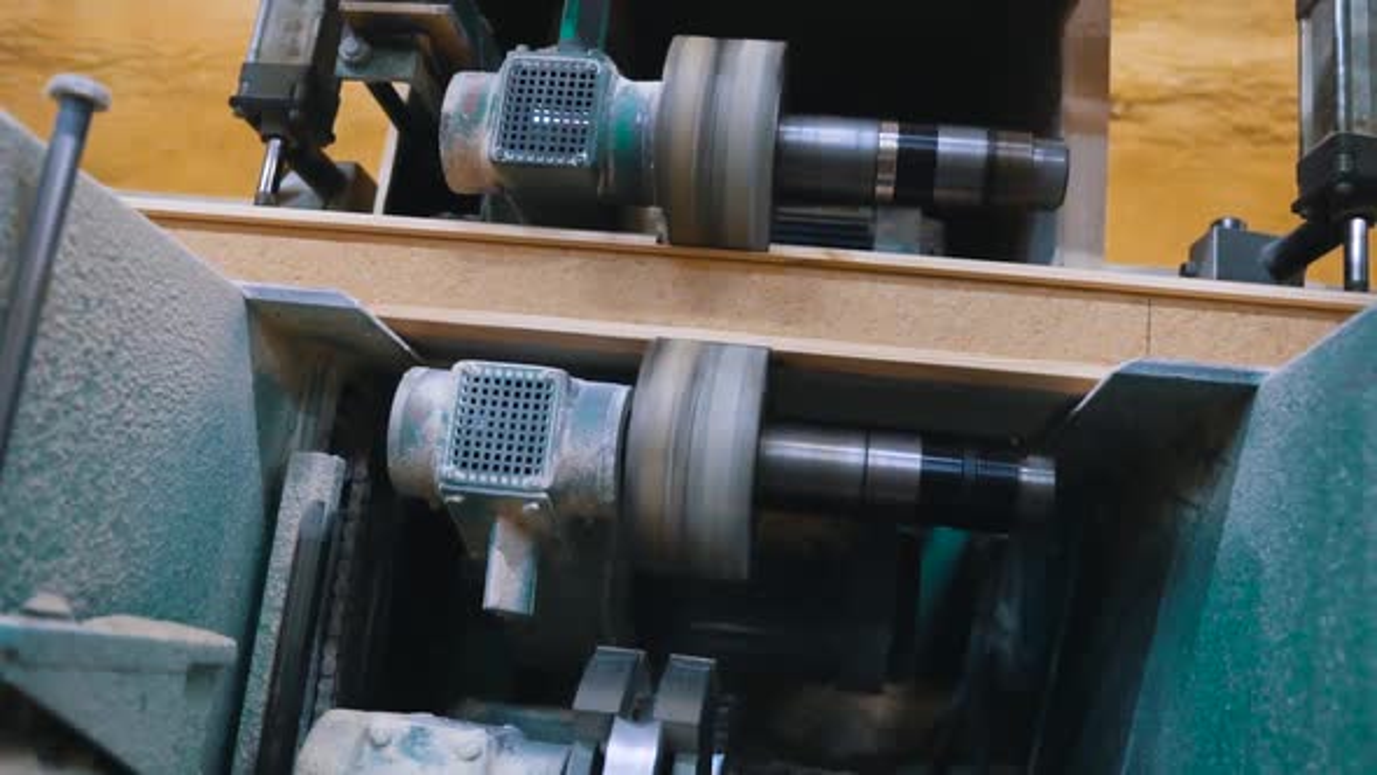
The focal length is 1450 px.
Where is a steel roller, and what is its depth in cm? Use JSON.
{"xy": [694, 458], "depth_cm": 109.8}
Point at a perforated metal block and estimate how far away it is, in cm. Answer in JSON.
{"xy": [502, 426], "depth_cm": 108.0}
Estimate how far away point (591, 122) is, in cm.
115.9
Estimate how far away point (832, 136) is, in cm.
119.7
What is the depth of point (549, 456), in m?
1.07
